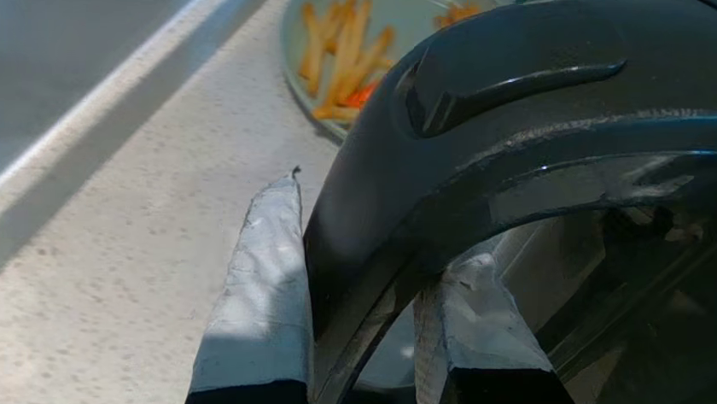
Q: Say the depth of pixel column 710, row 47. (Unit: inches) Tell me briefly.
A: 3.4 inches from the camera.
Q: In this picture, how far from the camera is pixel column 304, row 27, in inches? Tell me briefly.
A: 17.0 inches from the camera.
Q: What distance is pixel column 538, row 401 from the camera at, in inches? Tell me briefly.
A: 3.1 inches.
